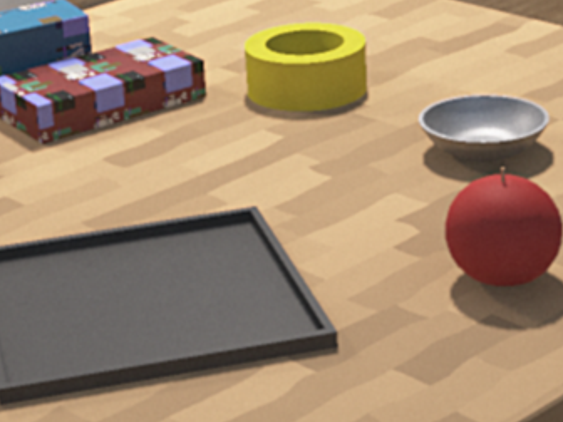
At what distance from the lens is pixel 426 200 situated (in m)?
1.429

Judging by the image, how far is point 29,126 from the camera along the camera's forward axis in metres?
1.592

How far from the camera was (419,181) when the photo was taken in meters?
1.463

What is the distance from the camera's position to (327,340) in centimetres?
121.0

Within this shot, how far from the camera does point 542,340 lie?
1210 mm

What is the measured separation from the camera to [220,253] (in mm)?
1350

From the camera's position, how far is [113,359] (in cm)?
120.7

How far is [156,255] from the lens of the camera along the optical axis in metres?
1.352
